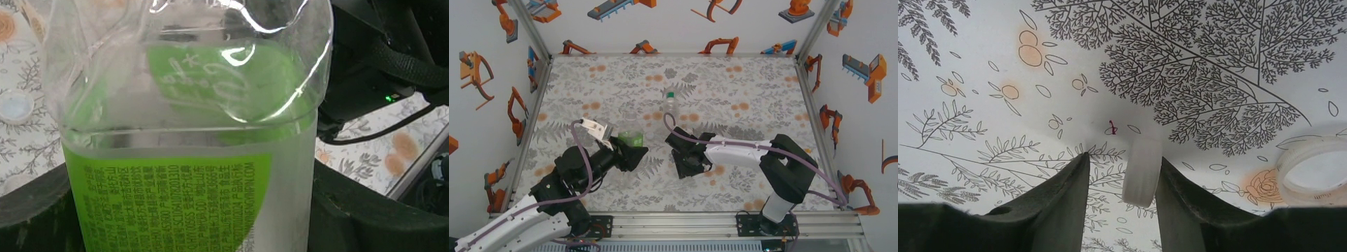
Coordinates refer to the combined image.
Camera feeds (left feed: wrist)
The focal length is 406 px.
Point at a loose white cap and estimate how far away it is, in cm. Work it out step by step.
Pixel: (13, 110)
Endpoints: (6, 122), (22, 90)
Size in the image = sqrt((22 - 6)**2 + (122 - 90)**2) = 36 px
True size ~ 3.2 cm
Depth = focal length * true size / size in the image = 406 * 3.2 / 36 = 36.1 cm
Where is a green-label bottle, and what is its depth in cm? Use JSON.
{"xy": [199, 147], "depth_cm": 7.1}
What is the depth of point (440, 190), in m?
0.487
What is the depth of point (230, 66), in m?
0.070
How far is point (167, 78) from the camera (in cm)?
7.0
